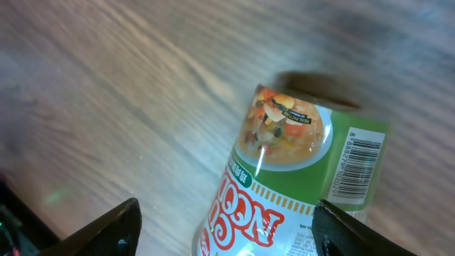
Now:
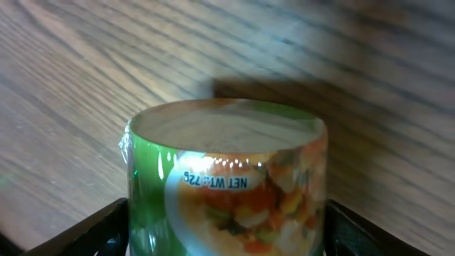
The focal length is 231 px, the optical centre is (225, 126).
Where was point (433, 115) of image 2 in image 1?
out of view
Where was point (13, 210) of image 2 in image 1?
hidden
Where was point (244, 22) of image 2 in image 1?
[404, 122]
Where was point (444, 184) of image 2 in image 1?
out of view
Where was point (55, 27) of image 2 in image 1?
[222, 92]
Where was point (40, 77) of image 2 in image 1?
[187, 124]
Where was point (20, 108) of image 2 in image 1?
[151, 143]
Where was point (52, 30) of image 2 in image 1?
[218, 93]
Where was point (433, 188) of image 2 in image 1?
out of view
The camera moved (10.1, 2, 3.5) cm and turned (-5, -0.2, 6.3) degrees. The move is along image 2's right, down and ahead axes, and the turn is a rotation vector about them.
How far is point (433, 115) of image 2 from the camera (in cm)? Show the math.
In image 1: out of view, so can't triangulate
Depth ≈ 9.3 cm
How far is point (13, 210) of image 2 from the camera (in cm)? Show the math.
In image 1: hidden, so can't triangulate
Depth ≈ 28.7 cm
